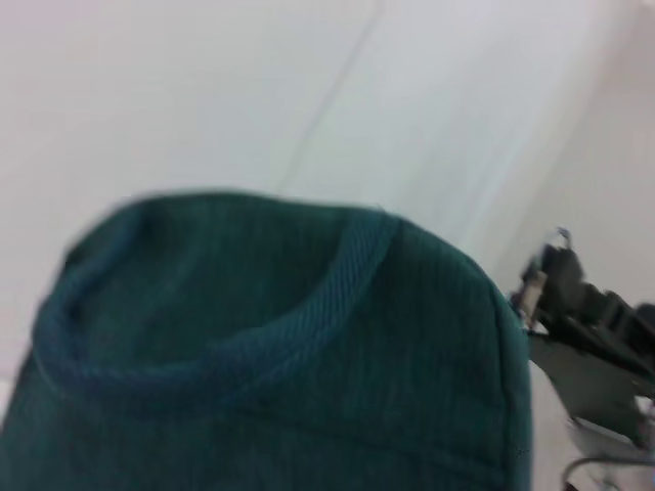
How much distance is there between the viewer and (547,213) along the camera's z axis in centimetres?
146.2

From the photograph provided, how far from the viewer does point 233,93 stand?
0.54 m

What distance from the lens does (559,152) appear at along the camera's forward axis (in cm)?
146.3

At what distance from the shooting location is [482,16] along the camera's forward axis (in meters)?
0.84

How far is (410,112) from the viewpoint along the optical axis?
809mm

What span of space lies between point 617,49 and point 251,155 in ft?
3.86

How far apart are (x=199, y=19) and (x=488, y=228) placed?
3.165 ft

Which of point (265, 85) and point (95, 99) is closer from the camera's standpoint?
point (95, 99)

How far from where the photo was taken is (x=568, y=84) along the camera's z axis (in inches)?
50.58

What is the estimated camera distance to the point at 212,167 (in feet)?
1.85

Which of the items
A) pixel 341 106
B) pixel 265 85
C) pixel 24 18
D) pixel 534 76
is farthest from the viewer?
pixel 534 76

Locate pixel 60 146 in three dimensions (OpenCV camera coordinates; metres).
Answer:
(-0.179, -0.070, 0.434)

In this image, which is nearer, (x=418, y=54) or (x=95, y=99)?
(x=95, y=99)

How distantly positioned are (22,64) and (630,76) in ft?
4.65

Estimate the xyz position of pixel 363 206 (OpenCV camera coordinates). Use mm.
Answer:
(57, -57, 829)

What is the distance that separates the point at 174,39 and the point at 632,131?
127.7cm

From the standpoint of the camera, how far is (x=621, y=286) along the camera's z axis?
1.41 m
